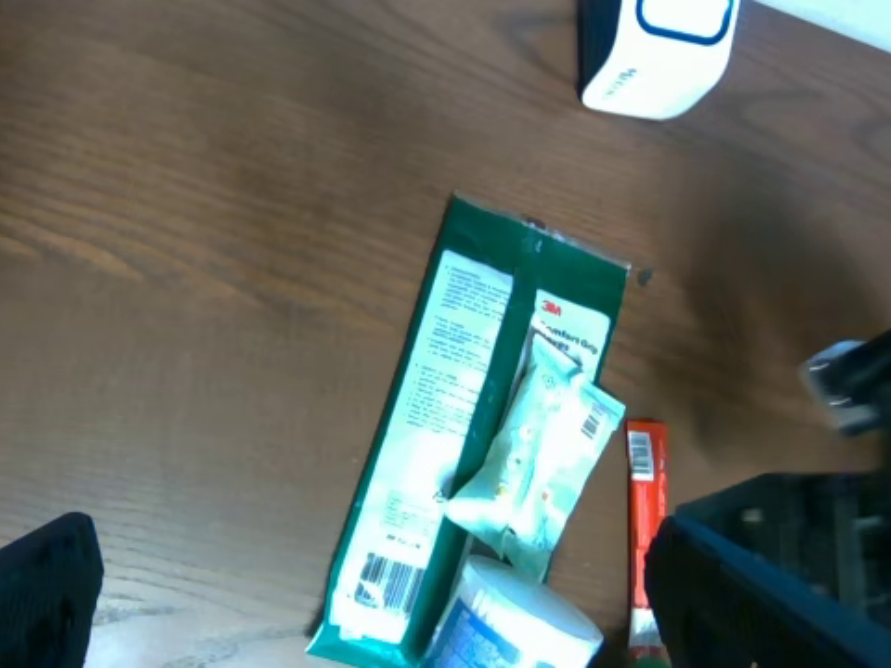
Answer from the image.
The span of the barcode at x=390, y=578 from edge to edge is thirty-five millimetres.
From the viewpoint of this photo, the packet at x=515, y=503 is three hundred fifty-two millimetres away.
